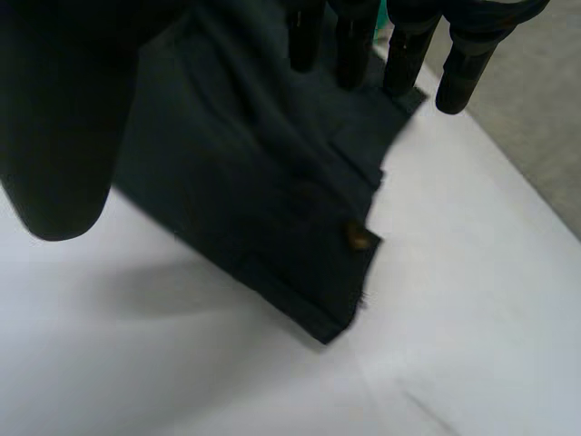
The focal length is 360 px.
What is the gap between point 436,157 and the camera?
0.505 metres

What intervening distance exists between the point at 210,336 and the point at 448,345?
0.730 feet

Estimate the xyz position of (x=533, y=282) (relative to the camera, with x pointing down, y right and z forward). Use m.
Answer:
(0.083, 0.300, 0.431)

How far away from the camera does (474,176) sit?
1.696 ft

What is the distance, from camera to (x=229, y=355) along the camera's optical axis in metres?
0.252

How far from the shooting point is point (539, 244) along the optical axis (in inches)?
19.02

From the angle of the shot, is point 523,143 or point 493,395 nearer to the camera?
point 493,395

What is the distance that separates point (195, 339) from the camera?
250mm

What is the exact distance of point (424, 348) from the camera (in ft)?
1.054

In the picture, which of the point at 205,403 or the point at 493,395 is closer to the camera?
the point at 205,403

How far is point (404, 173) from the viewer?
45.1cm

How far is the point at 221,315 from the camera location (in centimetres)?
26.1

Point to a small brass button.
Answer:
[359,239]

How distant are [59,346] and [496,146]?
0.668 meters

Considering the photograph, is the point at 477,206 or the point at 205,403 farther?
the point at 477,206

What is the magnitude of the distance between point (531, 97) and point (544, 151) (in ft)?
0.316

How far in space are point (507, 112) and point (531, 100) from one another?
39 millimetres

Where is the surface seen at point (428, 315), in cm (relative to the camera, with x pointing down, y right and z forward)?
(9.7, 13.7, 34.4)
